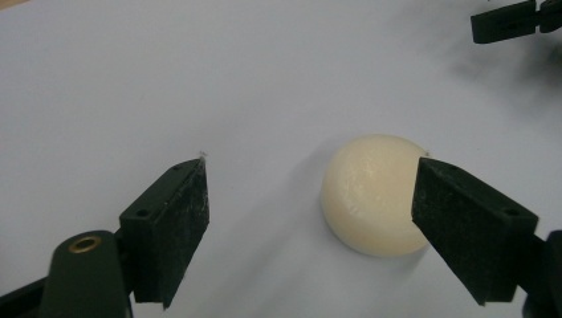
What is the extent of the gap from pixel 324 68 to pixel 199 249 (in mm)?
176

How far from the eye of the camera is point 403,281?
0.154 m

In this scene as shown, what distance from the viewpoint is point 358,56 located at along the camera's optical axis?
0.847 feet

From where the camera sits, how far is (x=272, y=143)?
20.1cm

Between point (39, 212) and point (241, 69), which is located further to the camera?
point (241, 69)

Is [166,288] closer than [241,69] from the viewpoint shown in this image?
Yes

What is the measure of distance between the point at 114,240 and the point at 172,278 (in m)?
0.018

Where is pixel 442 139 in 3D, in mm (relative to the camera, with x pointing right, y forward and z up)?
(118, 210, 14)

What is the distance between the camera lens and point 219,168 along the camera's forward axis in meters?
0.189

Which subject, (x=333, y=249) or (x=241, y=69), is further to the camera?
(x=241, y=69)

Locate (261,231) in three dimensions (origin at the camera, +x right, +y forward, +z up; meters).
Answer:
(-0.011, 0.166, -0.042)

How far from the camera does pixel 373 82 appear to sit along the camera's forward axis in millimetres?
240

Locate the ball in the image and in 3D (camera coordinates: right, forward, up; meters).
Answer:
(373,195), at (0.046, 0.143, -0.018)

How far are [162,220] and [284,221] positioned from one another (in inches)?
4.27

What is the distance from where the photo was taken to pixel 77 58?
245 millimetres

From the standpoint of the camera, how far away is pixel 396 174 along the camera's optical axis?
15.0 centimetres

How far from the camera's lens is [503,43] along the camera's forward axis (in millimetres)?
278

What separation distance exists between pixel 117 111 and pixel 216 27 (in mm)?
126
